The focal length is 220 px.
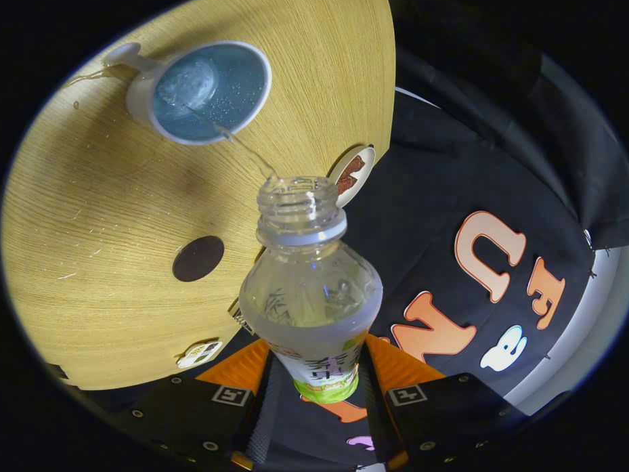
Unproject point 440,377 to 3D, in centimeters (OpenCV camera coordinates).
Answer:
(5.9, 7.7, 7.1)

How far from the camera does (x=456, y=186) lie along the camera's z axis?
2.209ft

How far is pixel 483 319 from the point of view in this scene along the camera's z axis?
1.741ft

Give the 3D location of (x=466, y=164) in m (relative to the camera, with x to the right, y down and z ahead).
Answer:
(0.597, -0.334, 0.687)

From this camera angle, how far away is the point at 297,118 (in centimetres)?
31.9

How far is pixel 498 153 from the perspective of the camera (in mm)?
672

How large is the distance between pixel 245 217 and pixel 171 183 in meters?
0.184

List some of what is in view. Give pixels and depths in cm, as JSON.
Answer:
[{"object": "bottle", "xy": [311, 295], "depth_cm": 8.0}, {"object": "cup", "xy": [200, 92], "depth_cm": 13.8}, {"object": "dark round coaster", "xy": [198, 258], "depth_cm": 35.4}]

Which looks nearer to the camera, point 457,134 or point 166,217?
point 166,217

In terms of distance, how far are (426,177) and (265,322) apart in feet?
2.628

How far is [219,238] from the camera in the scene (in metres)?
0.370

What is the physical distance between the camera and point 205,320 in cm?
50.8

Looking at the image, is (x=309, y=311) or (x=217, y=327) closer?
(x=309, y=311)

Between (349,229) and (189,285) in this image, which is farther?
(349,229)

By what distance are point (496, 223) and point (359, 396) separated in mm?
852

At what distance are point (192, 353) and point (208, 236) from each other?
0.477 meters

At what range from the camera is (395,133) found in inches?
30.42

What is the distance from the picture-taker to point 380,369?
90 mm
